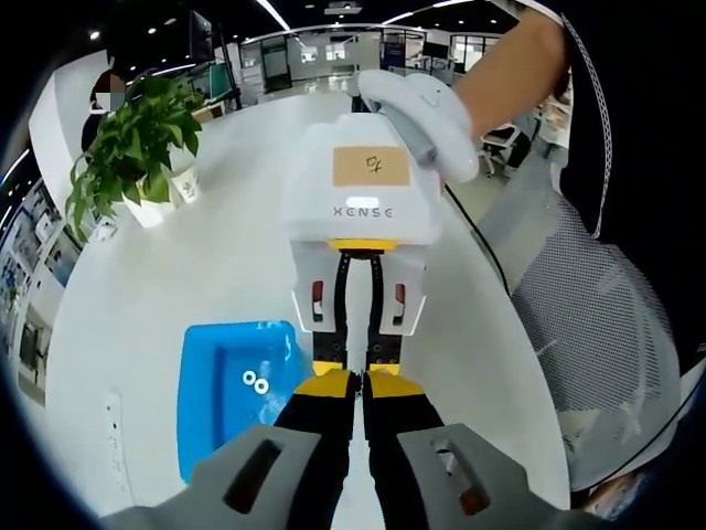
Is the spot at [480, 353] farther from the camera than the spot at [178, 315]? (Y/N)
N
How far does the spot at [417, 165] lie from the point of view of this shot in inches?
3.1 inches
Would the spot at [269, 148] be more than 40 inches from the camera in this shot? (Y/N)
N
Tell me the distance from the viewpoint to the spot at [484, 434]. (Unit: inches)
6.3 inches
